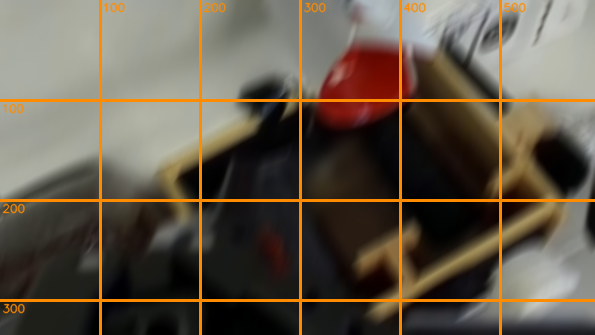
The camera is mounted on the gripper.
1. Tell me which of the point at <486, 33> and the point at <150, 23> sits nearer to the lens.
Between the point at <486, 33> and the point at <150, 23>, the one closer to the camera is the point at <150, 23>.
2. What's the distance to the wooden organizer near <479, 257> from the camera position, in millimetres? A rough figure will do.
The distance between the lens and the wooden organizer near <479, 257> is 459 millimeters.
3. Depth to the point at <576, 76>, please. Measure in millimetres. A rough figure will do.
Relative to the camera, the point at <576, 76> sits at a depth of 693 millimeters.
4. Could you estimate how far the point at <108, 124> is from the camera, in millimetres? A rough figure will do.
Along the camera's viewing axis, the point at <108, 124> is 435 millimeters out.
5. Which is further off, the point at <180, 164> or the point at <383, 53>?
Checking the point at <180, 164> against the point at <383, 53>, the farther from the camera turns out to be the point at <180, 164>.
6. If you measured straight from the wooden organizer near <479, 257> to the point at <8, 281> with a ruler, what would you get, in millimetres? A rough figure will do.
Measured in 3D, the distance from the wooden organizer near <479, 257> to the point at <8, 281> is 329 millimeters.
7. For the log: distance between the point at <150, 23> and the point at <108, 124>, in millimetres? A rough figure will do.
From the point at <150, 23> to the point at <108, 124> it is 96 millimeters.
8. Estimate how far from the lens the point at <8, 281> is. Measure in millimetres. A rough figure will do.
From where the picture was taken, the point at <8, 281> is about 421 millimeters away.
